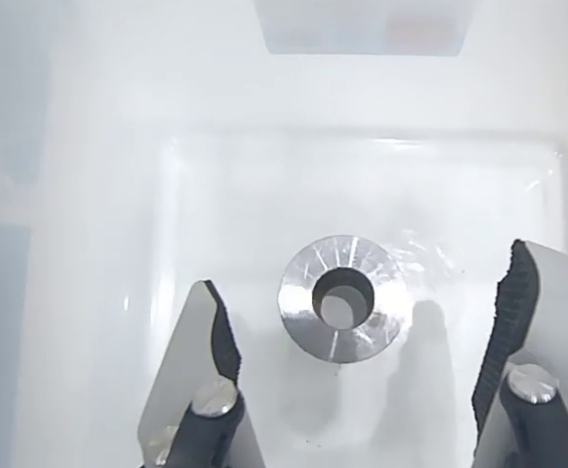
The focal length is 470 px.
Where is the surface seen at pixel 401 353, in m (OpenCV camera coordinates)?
(0.044, 0.048, 0.178)

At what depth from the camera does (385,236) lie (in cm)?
18.9

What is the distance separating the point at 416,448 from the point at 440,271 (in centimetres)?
7.1

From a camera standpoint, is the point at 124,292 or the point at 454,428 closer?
the point at 454,428

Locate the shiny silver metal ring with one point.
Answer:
(383,318)

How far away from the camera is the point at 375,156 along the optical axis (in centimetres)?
19.7

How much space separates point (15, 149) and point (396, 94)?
0.385 ft

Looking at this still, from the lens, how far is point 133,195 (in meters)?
0.205

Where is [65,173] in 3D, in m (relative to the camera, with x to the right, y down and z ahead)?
(-0.068, -0.018, 0.163)

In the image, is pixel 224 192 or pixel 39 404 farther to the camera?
pixel 224 192

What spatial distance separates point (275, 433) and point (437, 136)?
139mm

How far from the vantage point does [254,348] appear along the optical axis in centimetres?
18.9

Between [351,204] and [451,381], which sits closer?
[451,381]

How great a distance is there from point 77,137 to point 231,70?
0.054 metres

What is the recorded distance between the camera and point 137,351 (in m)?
0.193

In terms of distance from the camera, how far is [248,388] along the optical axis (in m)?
0.185

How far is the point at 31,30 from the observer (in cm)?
13.6

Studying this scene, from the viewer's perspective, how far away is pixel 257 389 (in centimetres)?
18.5
